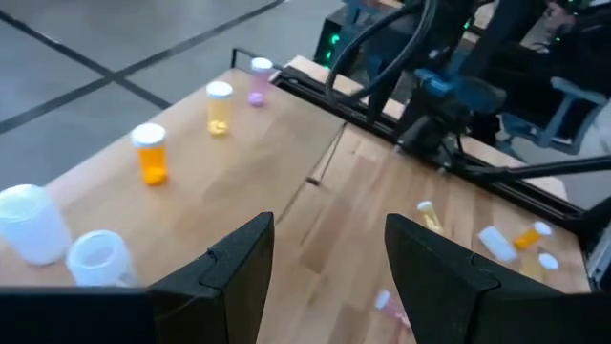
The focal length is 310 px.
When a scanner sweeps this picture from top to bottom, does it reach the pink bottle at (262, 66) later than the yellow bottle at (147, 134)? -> no
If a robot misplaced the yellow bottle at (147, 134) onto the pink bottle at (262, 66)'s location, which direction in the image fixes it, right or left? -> left
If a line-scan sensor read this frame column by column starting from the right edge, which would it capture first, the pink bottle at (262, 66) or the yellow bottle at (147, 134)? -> the pink bottle
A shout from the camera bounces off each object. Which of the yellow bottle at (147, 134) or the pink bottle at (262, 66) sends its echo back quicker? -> the yellow bottle
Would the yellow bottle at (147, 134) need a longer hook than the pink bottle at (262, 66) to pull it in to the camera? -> no
